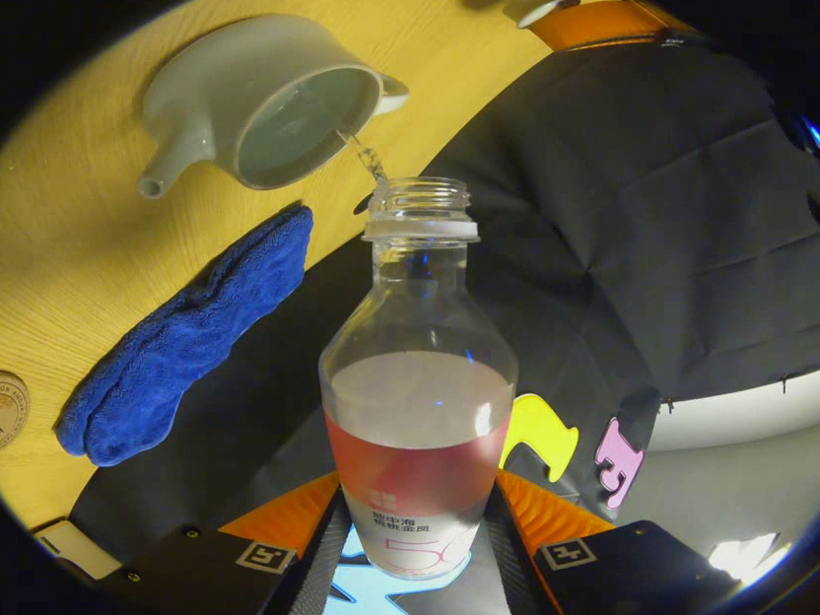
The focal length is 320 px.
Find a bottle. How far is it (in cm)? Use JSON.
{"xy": [418, 361], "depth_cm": 7.2}
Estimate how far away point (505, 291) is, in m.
0.610
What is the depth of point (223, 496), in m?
0.339
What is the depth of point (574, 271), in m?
0.642
